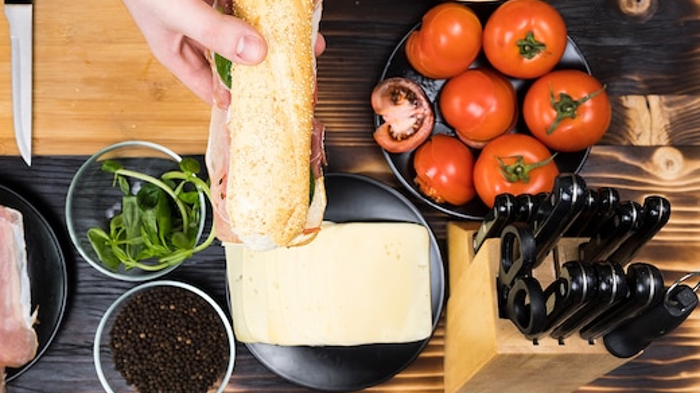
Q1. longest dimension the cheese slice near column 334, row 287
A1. roughly 15.4cm

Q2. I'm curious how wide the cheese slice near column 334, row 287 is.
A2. roughly 9.5cm

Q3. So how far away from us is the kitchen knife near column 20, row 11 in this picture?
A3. roughly 92.6cm

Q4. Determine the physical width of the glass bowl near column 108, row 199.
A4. roughly 10.4cm

